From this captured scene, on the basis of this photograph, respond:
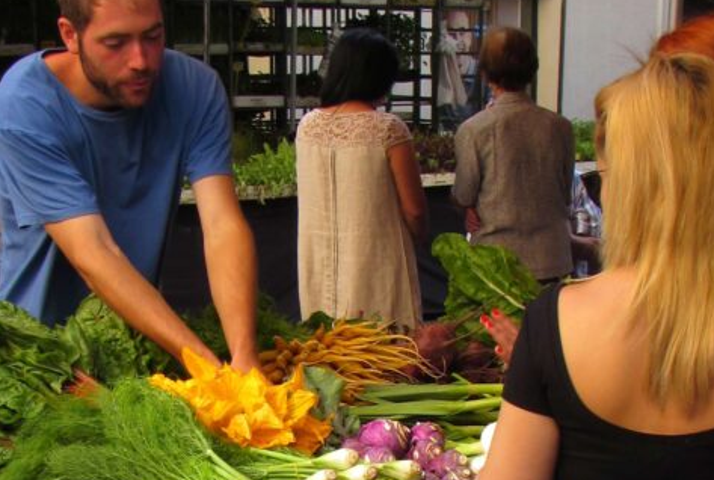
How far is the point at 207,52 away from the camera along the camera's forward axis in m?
8.81

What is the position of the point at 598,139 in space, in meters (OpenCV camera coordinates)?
(0.40, -0.17, 2.11)

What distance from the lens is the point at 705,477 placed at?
1.95 metres

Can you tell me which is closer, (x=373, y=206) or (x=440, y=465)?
(x=440, y=465)

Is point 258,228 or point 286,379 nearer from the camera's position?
point 286,379

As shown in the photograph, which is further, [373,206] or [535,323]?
[373,206]

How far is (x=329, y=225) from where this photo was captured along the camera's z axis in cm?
556

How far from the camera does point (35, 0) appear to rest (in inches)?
343

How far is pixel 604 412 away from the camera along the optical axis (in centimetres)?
197

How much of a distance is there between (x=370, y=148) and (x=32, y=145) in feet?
7.93

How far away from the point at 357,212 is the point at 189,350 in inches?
103

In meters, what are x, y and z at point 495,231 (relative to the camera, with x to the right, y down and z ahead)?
(0.63, -0.04, 5.74)

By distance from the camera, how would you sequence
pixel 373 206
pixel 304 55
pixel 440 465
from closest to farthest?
1. pixel 440 465
2. pixel 373 206
3. pixel 304 55

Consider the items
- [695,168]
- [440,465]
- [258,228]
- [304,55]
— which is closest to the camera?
[695,168]

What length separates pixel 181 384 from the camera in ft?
8.99

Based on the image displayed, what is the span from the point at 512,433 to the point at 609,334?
235mm

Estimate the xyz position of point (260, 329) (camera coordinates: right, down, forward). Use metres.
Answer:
(-0.26, 0.24, 3.46)

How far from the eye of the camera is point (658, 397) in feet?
6.35

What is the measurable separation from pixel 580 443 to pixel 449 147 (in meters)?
7.64

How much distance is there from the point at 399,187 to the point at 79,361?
269cm

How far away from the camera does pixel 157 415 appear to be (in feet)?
8.19

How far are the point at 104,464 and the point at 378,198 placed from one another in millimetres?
3113

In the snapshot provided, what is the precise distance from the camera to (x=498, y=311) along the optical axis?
3.70 meters
